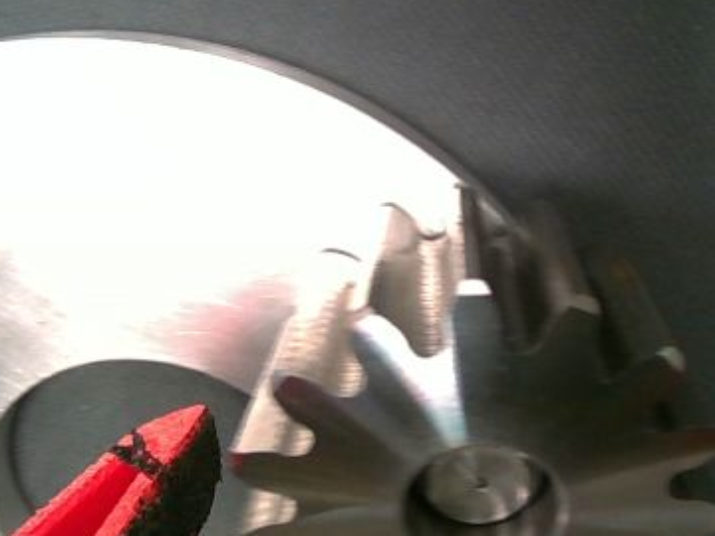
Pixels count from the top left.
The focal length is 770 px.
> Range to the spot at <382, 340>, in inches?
2.9 inches
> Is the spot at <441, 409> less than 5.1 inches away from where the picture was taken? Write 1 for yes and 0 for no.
1
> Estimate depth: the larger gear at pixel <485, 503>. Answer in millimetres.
83 millimetres
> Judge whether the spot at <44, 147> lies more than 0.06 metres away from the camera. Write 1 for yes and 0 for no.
1
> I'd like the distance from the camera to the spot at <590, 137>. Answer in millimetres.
100 millimetres
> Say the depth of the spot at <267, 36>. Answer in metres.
0.099 metres
